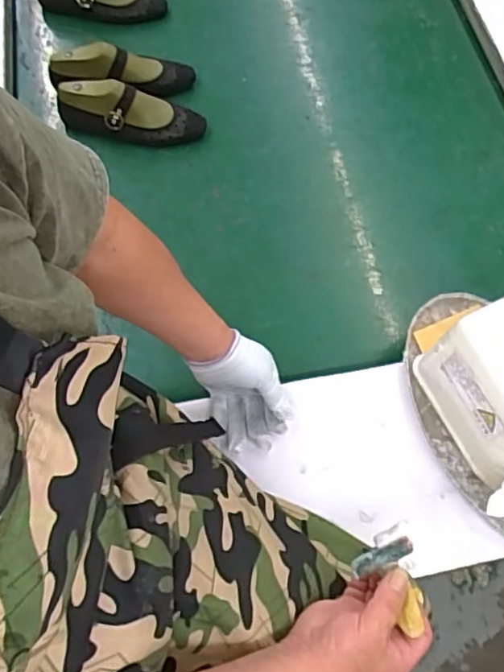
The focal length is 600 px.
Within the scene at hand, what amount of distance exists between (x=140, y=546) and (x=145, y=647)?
0.236 ft

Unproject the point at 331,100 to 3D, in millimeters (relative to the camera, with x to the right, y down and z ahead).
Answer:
(142, -421, 1028)

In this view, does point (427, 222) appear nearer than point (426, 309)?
No

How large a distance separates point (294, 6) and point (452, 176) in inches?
19.78

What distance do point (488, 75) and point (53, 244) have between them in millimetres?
994

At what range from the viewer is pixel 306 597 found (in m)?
0.60

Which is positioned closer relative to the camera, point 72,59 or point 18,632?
point 18,632

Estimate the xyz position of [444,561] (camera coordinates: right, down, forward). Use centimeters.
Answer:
(22.0, 25.4, 71.8)

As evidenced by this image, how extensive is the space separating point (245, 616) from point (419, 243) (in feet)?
1.92

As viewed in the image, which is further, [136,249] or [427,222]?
[427,222]

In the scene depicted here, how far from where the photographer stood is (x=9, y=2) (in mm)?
1080

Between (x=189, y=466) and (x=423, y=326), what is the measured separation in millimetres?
364

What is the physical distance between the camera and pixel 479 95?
102.4cm

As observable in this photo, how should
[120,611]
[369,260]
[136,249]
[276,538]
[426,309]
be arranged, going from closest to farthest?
[120,611] → [136,249] → [276,538] → [426,309] → [369,260]

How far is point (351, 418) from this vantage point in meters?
0.77

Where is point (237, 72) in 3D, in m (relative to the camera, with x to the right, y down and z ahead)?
(-0.027, -0.476, 1.037)

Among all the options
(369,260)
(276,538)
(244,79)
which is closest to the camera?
(276,538)

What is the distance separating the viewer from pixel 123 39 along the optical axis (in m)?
1.08

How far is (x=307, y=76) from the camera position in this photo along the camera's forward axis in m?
1.05

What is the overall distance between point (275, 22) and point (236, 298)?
610mm

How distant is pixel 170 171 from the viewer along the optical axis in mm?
956

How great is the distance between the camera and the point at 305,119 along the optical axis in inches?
40.19

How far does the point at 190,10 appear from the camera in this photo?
1115mm
